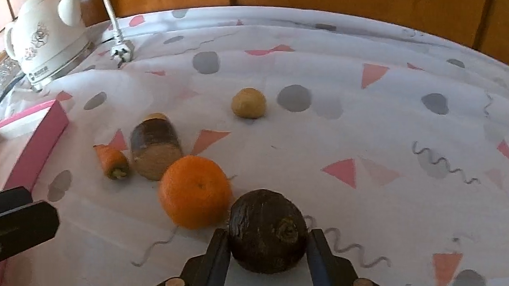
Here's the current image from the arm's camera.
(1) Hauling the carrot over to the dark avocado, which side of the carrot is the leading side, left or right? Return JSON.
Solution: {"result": "right"}
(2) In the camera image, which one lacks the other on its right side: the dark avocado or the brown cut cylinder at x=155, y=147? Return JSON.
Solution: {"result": "the dark avocado"}
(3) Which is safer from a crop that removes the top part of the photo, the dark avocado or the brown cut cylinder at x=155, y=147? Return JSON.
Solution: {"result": "the dark avocado"}
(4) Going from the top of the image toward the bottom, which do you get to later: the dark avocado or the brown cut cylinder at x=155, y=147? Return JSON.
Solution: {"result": "the dark avocado"}
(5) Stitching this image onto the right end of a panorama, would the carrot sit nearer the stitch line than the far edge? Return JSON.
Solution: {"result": "yes"}
